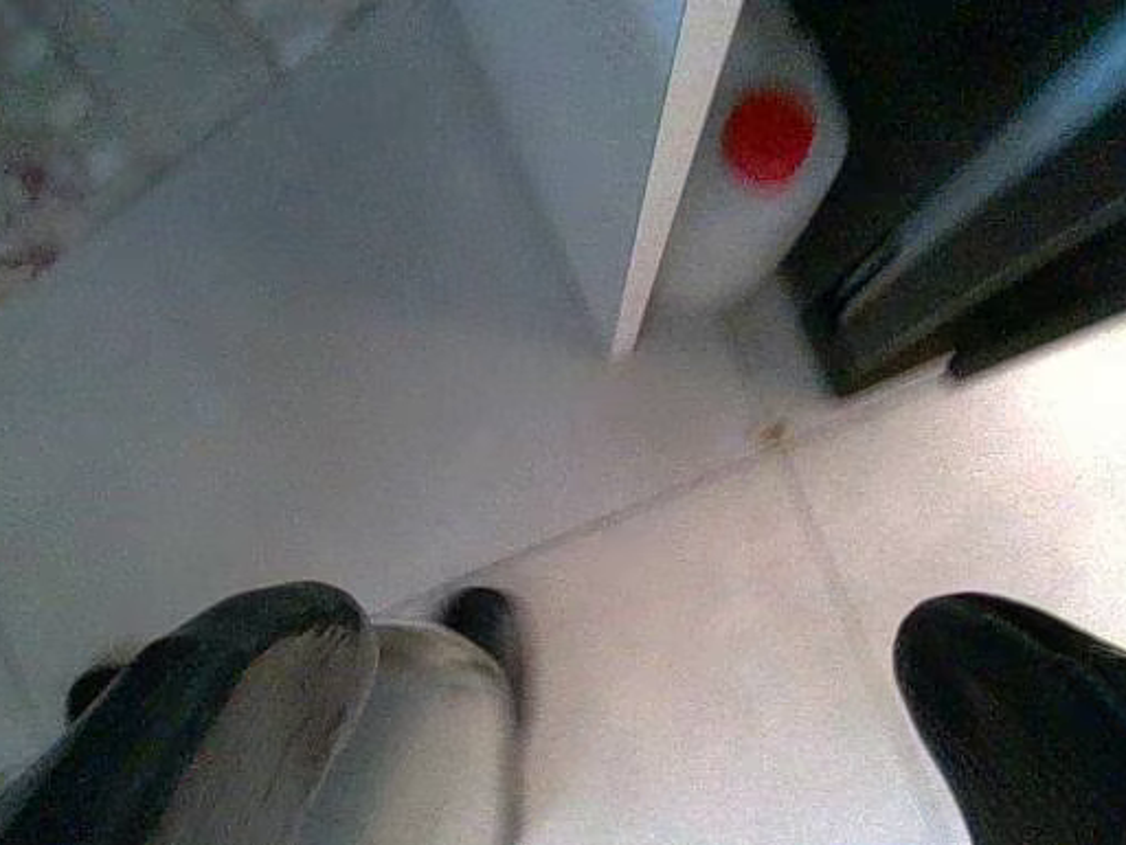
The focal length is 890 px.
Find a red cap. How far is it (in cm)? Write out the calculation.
Position in the image: (762, 143)
Edge pixels: (768, 88), (768, 187)
Size in pixels = 187 - 88 = 99 px
Real size ≈ 4.3 cm
Distance from the camera = focal length * real size / size in pixels = 890 * 4.3 / 99 = 38.7 cm
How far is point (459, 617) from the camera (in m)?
0.593
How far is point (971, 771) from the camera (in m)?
0.092
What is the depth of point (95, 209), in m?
0.653
